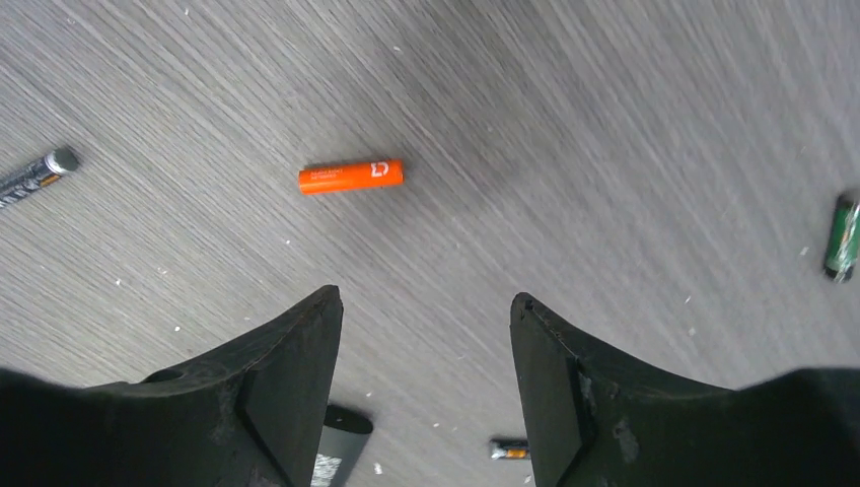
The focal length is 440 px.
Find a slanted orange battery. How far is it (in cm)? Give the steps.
Position in the image: (368, 175)
Edges: (299, 182), (401, 171)
Apparent size = sqrt((401 - 299)^2 + (182 - 171)^2) = 103 px
True size: about 4.2 cm
Depth = focal length * true size / apparent size = 440 * 4.2 / 103 = 17.9 cm
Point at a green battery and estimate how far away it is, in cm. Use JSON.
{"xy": [840, 258], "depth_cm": 20.7}
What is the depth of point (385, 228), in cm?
19.9
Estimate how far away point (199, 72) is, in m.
0.168
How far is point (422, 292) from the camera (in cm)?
21.5
